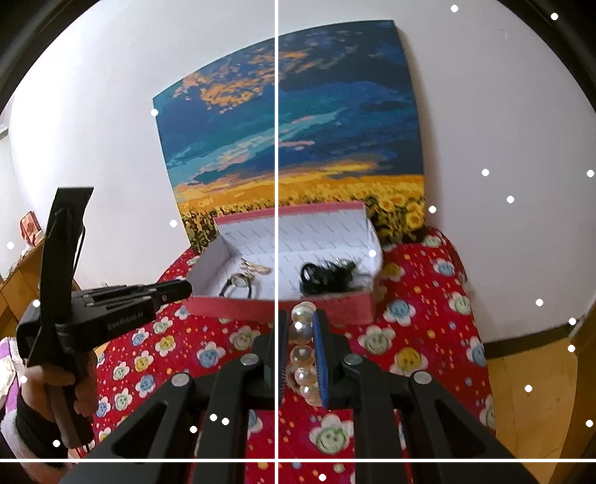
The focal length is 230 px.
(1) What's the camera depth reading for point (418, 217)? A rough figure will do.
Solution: around 34 cm
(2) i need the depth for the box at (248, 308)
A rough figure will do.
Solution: around 28 cm
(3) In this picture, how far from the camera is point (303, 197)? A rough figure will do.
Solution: around 38 cm
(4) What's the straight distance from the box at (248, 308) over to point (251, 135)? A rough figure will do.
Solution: around 28 cm
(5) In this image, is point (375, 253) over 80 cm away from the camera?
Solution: no
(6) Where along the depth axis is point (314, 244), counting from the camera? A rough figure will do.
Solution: around 41 cm
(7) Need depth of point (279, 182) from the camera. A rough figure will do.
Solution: around 38 cm
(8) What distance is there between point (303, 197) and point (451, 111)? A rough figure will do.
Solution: around 31 cm
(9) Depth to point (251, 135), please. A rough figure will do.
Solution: around 35 cm
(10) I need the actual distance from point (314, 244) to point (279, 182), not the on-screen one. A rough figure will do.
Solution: around 12 cm
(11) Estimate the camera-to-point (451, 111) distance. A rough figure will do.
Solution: around 26 cm
